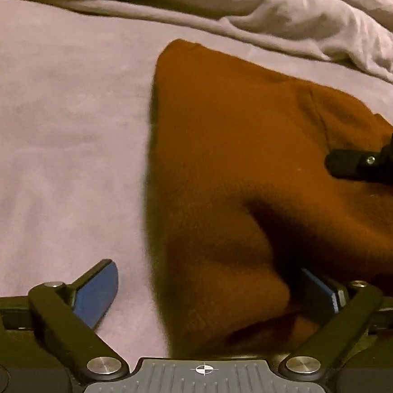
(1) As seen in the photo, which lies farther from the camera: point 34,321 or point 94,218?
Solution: Probably point 94,218.
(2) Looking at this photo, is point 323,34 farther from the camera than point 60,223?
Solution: Yes
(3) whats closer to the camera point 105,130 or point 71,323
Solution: It's point 71,323.
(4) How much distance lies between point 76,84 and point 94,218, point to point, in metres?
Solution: Roughly 0.145 metres in a straight line.
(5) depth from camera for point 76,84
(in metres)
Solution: 0.265 metres or so.
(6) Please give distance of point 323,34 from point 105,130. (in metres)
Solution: Roughly 0.435 metres.
